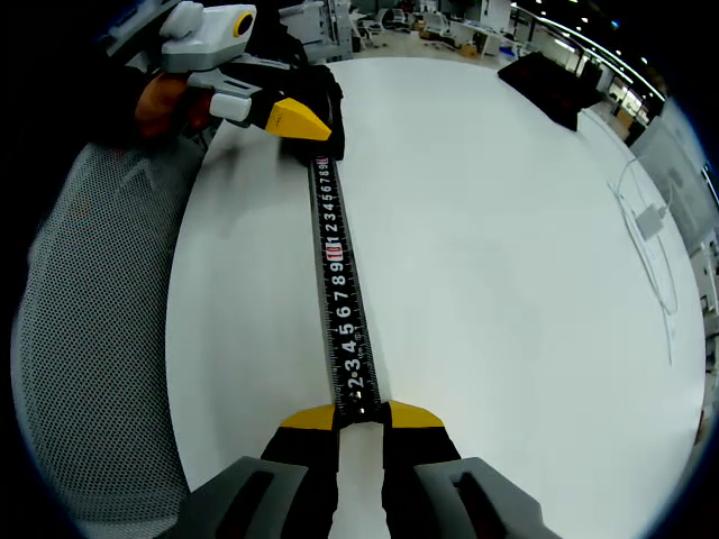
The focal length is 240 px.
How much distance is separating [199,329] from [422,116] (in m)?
0.30

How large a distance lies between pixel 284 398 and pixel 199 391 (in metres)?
0.07

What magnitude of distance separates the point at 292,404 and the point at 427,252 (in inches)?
5.10

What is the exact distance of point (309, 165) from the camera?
0.19 meters

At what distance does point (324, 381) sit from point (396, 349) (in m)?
0.05

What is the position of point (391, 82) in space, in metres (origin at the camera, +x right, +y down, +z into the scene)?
(0.042, -0.286, 0.244)

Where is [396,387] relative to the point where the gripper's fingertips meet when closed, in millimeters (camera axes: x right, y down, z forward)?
(15, -3, 1)

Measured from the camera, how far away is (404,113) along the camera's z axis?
21.1 centimetres

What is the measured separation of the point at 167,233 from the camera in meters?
0.18

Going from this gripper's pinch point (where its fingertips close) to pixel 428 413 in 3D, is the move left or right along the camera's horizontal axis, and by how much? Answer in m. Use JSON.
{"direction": "right", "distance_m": 0.024}

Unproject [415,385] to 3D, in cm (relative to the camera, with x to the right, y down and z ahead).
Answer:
(3.1, 5.8, 12.6)

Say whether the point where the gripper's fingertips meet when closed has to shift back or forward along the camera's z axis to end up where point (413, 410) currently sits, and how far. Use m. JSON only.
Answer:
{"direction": "back", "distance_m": 0.034}

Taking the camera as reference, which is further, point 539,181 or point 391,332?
point 539,181

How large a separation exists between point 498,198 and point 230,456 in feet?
0.93

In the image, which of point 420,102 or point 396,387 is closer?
point 396,387

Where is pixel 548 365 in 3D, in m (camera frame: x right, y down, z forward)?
(0.129, 0.056, 0.120)

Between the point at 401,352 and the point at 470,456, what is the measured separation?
0.08m

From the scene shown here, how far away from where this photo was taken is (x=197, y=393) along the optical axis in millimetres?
129

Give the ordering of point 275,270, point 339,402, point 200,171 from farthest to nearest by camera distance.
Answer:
1. point 200,171
2. point 275,270
3. point 339,402

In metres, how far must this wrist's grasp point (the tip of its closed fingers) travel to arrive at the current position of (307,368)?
0.04

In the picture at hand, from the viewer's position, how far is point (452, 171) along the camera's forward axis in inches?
6.97

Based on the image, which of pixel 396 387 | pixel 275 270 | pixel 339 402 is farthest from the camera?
pixel 275 270

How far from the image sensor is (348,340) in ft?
0.39

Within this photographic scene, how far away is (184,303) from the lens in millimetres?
153

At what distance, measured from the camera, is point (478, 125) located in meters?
0.20

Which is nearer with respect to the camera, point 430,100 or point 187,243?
point 187,243

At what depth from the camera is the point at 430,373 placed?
128 millimetres
